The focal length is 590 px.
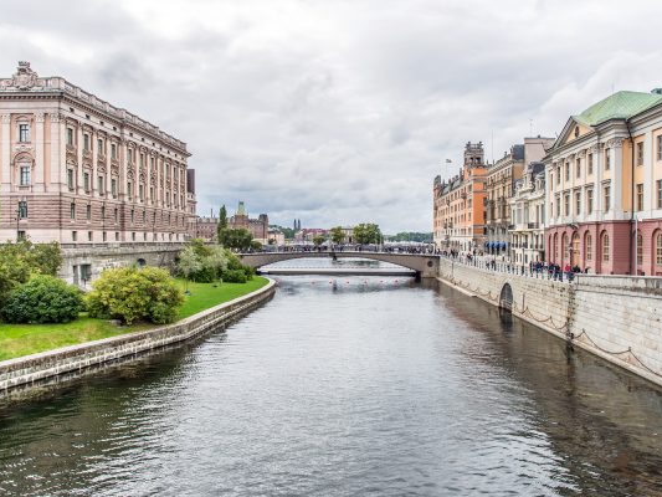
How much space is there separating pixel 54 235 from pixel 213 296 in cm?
1917

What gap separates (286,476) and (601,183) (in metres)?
42.4

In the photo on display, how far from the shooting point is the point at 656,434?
23.5 meters

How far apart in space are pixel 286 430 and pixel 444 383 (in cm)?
1110

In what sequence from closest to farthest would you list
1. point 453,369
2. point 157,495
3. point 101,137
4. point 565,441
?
point 157,495
point 565,441
point 453,369
point 101,137

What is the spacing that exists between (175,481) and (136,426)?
6671 millimetres

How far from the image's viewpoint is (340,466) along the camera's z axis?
21044mm

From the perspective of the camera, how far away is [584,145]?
179 feet

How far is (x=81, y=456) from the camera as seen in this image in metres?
22.2

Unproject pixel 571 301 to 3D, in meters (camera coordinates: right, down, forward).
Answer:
(18.09, 3.97, 43.60)

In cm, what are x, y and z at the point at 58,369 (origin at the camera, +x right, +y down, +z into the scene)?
(-1559, 695, 3398)

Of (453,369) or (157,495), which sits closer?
(157,495)

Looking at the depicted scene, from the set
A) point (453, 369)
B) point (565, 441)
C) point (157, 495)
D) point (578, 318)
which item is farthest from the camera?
point (578, 318)

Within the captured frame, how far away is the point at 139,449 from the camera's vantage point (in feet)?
75.3

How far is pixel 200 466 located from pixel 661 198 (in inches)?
1545

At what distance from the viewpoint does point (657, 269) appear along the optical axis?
44.7 metres

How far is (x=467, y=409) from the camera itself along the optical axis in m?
27.5

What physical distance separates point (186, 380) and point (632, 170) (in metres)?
38.5

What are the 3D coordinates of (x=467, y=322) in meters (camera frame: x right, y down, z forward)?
(13.07, 7.07, 55.78)

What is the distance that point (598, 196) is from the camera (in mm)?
51698

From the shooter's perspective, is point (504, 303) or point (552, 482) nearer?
point (552, 482)

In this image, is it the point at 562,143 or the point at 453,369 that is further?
the point at 562,143

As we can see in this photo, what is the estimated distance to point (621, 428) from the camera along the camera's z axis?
2443 centimetres
